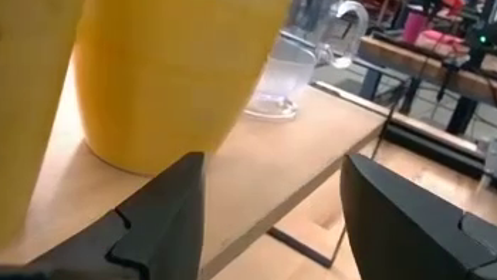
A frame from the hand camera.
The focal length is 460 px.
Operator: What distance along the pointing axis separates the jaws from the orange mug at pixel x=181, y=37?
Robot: 0.06 m.
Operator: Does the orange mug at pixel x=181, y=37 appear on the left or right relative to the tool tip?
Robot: Left.
